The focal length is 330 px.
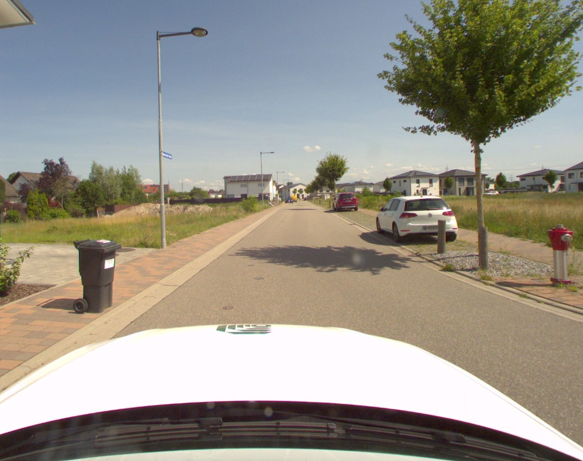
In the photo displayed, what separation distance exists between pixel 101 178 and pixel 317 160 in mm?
43861

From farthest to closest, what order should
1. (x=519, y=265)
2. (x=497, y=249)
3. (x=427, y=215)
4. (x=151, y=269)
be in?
(x=427, y=215) > (x=497, y=249) > (x=519, y=265) > (x=151, y=269)

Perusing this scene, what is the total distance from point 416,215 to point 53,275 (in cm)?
974

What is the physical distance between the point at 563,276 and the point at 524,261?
185 cm

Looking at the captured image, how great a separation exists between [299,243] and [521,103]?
6.62 metres

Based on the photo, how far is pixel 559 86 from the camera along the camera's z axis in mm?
6915

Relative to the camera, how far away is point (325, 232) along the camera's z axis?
49.0 ft

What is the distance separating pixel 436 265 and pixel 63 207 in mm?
51529

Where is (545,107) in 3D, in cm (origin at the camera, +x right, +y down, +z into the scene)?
(488, -240, 722)

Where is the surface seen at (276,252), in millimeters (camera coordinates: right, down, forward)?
(-492, 593, 9391)

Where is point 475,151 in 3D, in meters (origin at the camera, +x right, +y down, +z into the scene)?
(4.05, -1.80, 8.19)

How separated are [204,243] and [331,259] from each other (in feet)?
14.7

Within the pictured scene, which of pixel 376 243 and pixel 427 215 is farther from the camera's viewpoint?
pixel 376 243

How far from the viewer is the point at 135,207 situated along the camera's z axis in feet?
177

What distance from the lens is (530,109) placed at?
7308mm

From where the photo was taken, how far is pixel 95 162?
62664mm

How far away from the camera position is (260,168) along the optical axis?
125ft

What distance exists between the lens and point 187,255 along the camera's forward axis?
8.72 metres

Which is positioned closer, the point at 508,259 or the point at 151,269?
the point at 151,269

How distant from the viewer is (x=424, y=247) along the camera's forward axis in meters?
10.3

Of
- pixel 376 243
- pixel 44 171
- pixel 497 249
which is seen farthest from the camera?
pixel 44 171

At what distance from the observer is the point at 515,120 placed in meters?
7.51

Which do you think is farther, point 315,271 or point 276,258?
point 276,258
